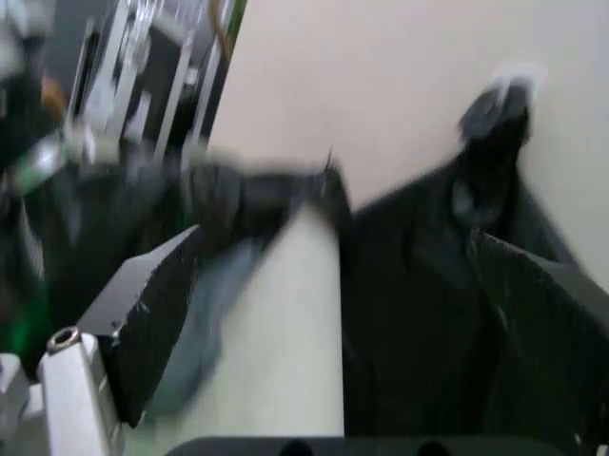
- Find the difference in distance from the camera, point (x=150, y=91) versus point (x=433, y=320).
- 68.5cm
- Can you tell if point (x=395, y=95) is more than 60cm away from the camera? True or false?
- false
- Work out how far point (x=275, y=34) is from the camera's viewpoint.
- 64.8cm
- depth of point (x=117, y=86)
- 98.3cm
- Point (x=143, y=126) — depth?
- 106.0cm
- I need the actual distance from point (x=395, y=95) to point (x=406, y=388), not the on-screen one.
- 30.3cm
